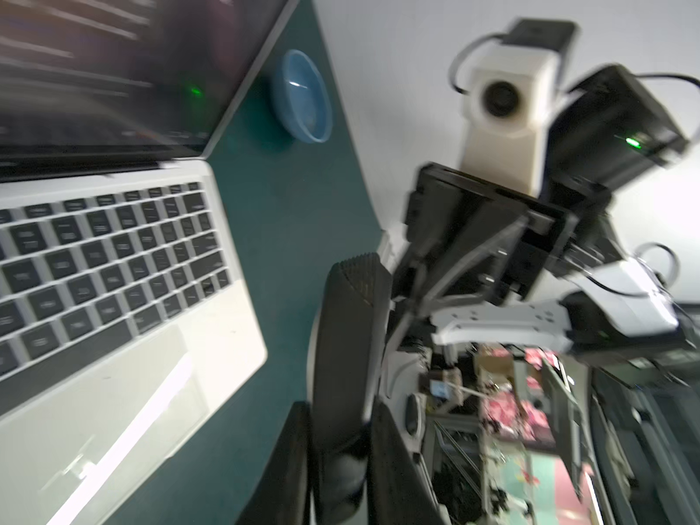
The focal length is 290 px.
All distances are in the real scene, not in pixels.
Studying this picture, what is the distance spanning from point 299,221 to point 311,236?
0.120 ft

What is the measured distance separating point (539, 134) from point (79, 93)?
0.249 m

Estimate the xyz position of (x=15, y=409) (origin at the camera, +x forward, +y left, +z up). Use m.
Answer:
(0.160, 0.187, -0.077)

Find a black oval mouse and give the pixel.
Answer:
(350, 327)

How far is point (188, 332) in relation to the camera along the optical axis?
0.257 m

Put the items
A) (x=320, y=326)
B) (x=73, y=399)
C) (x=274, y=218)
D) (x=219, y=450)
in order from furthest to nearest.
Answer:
1. (x=274, y=218)
2. (x=219, y=450)
3. (x=73, y=399)
4. (x=320, y=326)

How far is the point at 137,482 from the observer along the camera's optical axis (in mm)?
214

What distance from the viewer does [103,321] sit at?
0.200 metres

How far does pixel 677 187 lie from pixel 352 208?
651 mm

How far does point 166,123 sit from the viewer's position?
0.218m

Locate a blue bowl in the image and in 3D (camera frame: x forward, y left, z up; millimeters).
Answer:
(302,96), at (449, 76, 243)

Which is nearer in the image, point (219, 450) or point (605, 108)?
point (605, 108)

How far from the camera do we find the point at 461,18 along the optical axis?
1.826 feet

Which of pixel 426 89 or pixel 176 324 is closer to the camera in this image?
pixel 176 324

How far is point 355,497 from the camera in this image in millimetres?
81

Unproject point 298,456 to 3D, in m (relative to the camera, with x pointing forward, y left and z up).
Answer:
(0.072, 0.013, -0.044)

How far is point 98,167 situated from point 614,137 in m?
0.354

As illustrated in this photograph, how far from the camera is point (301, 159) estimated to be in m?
0.457

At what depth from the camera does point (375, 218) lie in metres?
0.746
